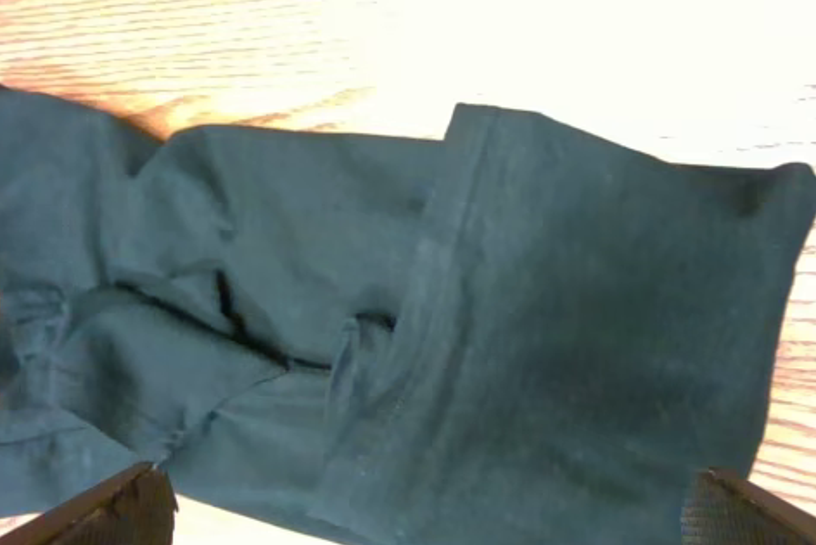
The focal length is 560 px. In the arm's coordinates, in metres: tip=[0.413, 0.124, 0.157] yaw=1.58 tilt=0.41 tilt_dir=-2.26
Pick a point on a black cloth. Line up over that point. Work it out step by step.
Black cloth: pixel (422, 341)
Going straight down, the gripper lands at: (548, 310)
Gap right in the picture ≈ -0.059 m
Gap up in the picture ≈ -0.019 m
Picture right, in the arm's axes = (cos(yaw), sin(yaw)) = (cos(1.58), sin(1.58)) = (-0.009, 1.000)
Picture up, in the arm's axes = (-sin(yaw), cos(yaw)) = (-1.000, -0.009)
Move = gap right * picture right + gap up * picture up = -0.059 * (-0.009, 1.000) + (-0.019) * (-1.000, -0.009) = (0.020, -0.059) m
Target = tip + move = (0.413, 0.124) + (0.020, -0.059) = (0.433, 0.065) m
Distance to move = sqrt(0.020^2 + (-0.059)^2) = 0.062 m
Already lined up (within 0.02 m)? 0.062 >= 0.02, so no
